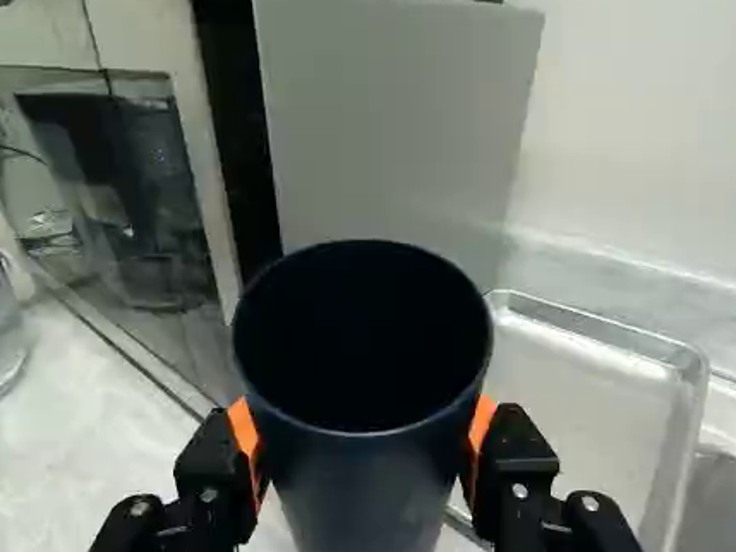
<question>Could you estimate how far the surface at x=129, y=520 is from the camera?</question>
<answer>The depth is 4.1 in.</answer>
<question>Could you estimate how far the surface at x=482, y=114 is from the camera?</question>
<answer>The depth is 14.2 in.</answer>
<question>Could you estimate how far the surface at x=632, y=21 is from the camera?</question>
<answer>The depth is 16.1 in.</answer>
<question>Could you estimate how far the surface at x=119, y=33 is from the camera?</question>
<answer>The depth is 7.3 in.</answer>
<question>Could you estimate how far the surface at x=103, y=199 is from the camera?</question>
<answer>The depth is 10.9 in.</answer>
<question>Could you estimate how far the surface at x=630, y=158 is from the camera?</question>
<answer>The depth is 17.6 in.</answer>
